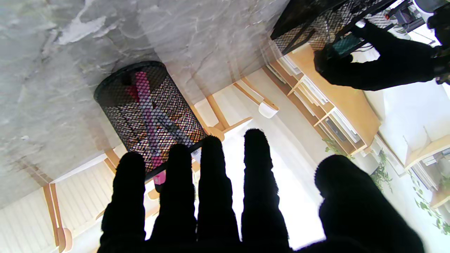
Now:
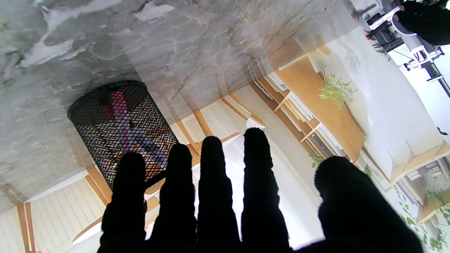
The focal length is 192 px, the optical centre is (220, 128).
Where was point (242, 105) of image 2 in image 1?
[255, 90]
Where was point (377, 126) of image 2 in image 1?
[393, 110]
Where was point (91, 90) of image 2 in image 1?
[117, 70]
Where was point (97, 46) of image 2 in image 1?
[126, 24]
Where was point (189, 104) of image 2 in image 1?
[203, 88]
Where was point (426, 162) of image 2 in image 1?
[443, 148]
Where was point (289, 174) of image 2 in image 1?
[301, 158]
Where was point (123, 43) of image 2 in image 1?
[150, 20]
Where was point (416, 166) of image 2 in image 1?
[432, 151]
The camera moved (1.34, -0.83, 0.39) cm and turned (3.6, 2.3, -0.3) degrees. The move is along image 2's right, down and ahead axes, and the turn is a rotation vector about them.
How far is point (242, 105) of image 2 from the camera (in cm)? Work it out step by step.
Same point in image 1: (255, 90)
Lens distortion: small
With the camera's turn undone = (255, 90) rotated by (-3.6, -2.3, 0.3) degrees = (247, 103)
Shift in x = 247 − 242 = 5 px, too small to triangulate
Estimated depth ≈ 54.6 cm
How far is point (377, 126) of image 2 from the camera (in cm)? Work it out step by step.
Same point in image 1: (393, 110)
Lens distortion: small
With the camera's turn undone = (393, 110) rotated by (-3.6, -2.3, 0.3) degrees = (379, 123)
Shift in y = 123 − 126 = -3 px, too small to triangulate
Estimated depth ≈ 66.5 cm
